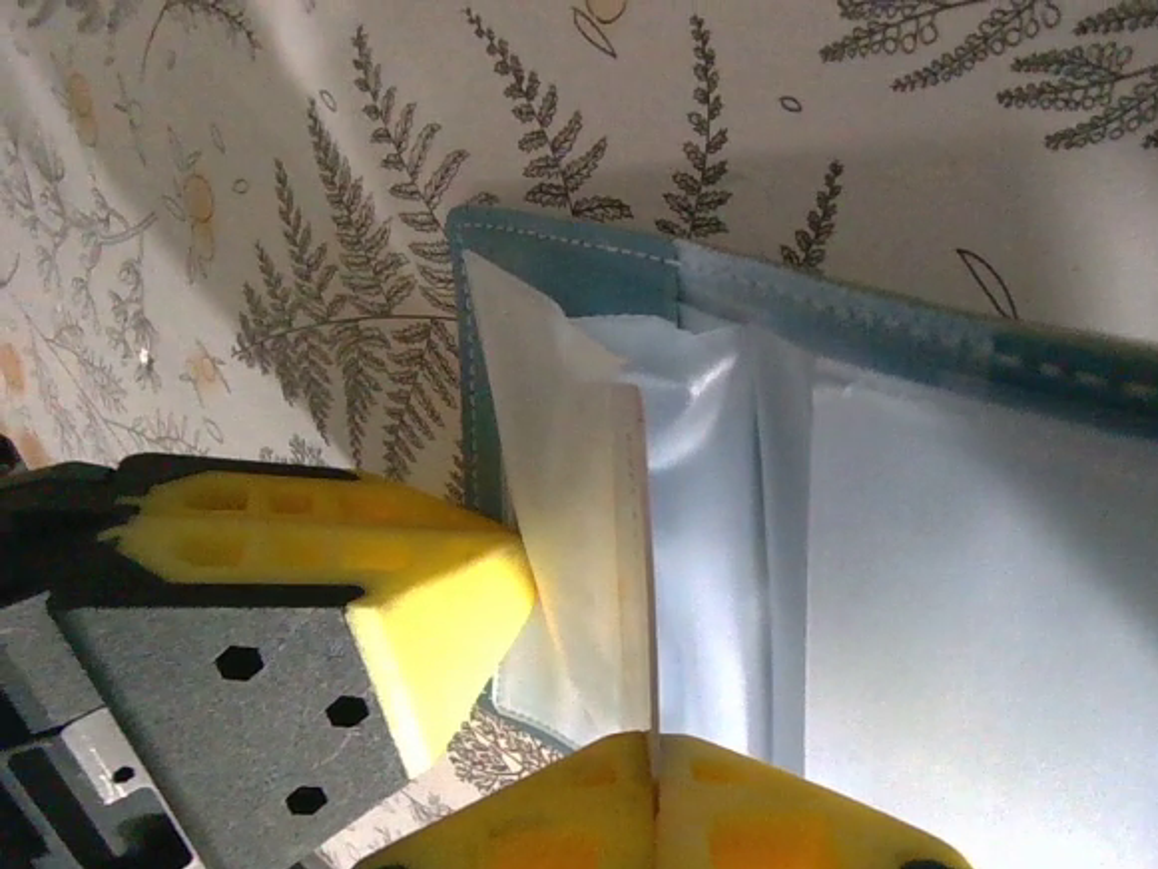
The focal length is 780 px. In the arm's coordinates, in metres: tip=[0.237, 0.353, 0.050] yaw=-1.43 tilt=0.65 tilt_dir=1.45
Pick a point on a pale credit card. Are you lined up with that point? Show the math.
Pale credit card: pixel (646, 559)
Where the gripper would land, going straight down: (770, 668)
Gap right in the image ≈ -0.016 m
Gap up in the image ≈ 0.016 m
Image right, in the arm's axes = (cos(yaw), sin(yaw)) = (cos(-1.43), sin(-1.43)) = (0.140, -0.990)
Image up, in the arm's axes = (-sin(yaw), cos(yaw)) = (0.990, 0.140)
Move = gap right × image right + gap up × image up = -0.016 × (0.140, -0.990) + 0.016 × (0.990, 0.140) = (0.014, 0.018) m
New position = tip + move = (0.237, 0.353) + (0.014, 0.018) = (0.251, 0.371) m
Distance to move = √(0.014² + 0.018²) = 0.023 m
Lined up (within 0.02 m)? 0.023 ≥ 0.02, so no
